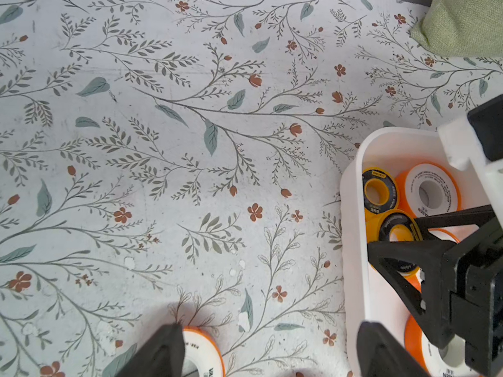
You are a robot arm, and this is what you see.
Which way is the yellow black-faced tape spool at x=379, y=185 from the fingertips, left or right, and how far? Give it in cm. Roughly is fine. 11 cm to the right, roughly.
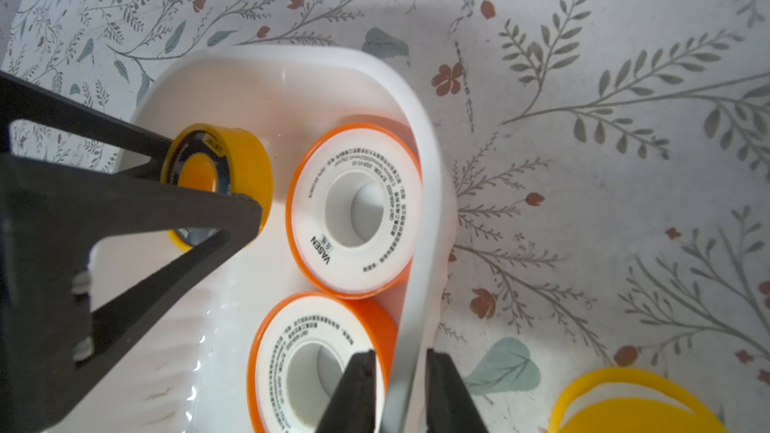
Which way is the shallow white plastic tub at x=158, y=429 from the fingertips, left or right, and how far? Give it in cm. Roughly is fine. 14 cm to the left, roughly.
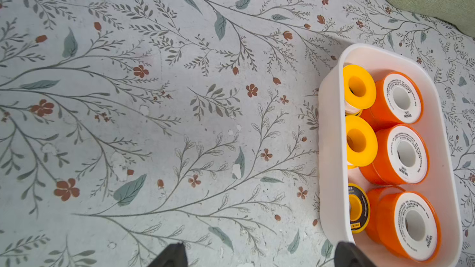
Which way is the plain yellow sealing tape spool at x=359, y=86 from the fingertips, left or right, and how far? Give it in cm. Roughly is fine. 12 cm to the right, roughly.
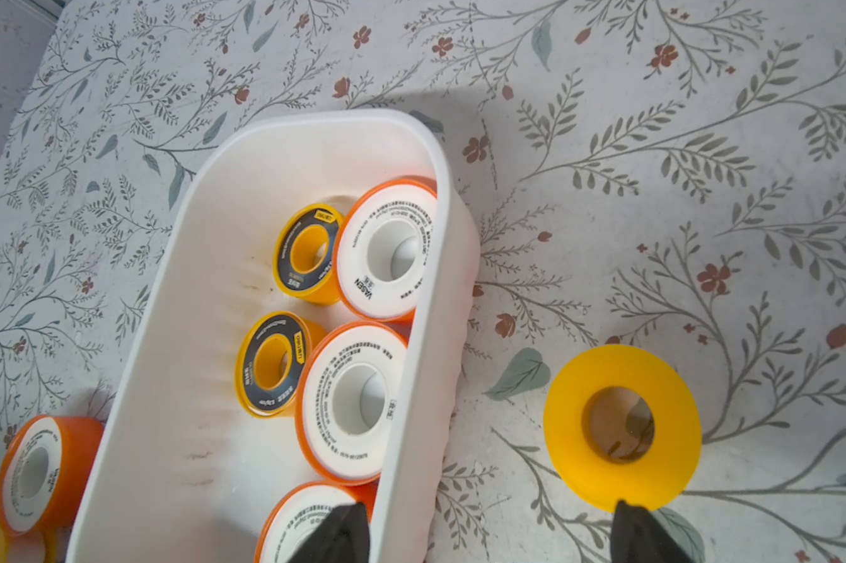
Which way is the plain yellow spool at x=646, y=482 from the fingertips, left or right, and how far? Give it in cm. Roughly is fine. 6 cm to the right, roughly.
